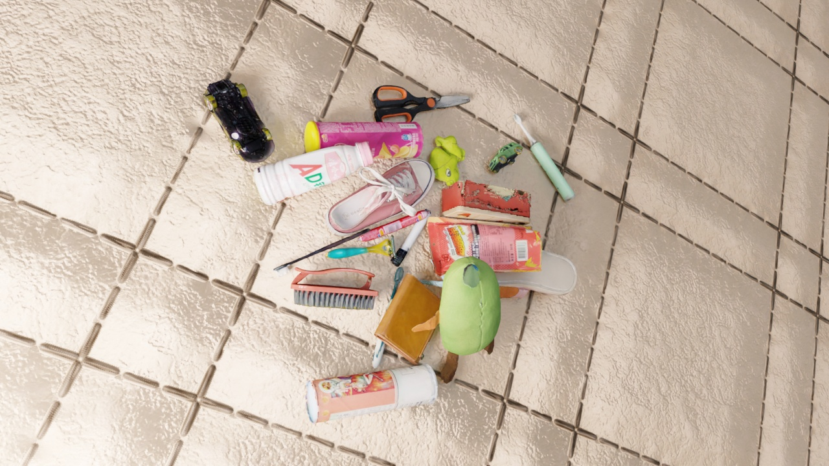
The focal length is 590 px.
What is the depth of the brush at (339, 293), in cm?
101.1
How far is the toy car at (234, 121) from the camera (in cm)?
101.2
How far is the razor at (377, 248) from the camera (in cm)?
106.4
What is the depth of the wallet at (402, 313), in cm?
107.0
